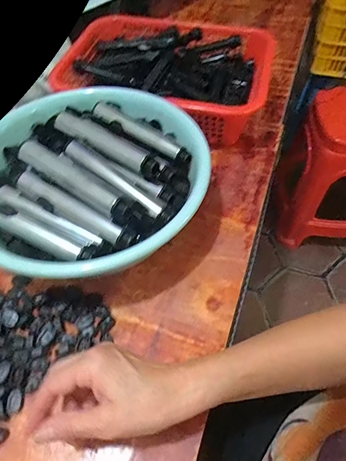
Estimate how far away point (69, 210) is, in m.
0.367
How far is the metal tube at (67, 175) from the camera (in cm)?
38.5
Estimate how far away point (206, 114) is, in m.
0.558
